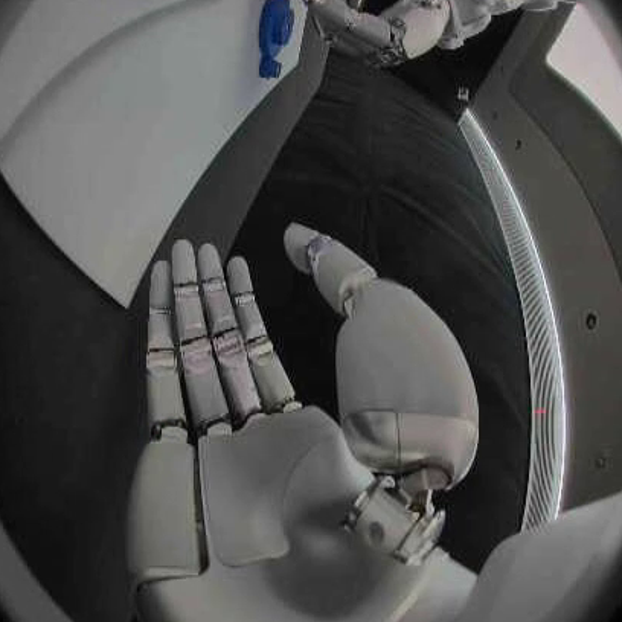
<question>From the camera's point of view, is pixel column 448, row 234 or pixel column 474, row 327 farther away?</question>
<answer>Pixel column 448, row 234.</answer>
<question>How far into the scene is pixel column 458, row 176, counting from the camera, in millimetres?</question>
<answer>1220 mm.</answer>
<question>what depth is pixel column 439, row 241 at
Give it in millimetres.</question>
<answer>919 mm.</answer>
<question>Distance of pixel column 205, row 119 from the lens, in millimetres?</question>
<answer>117 mm.</answer>
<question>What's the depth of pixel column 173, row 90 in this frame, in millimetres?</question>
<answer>74 mm.</answer>
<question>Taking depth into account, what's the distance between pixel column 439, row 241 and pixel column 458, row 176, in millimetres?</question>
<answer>789 mm.</answer>
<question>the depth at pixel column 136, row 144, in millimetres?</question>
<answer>69 mm.</answer>
